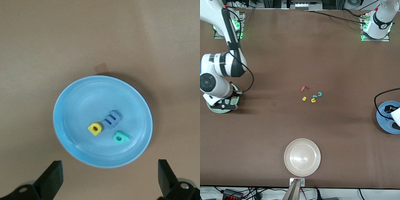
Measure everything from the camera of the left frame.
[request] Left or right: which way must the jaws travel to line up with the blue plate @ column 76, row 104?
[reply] Left.
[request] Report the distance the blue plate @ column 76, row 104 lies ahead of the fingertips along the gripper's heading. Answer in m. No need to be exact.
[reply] 0.17m.
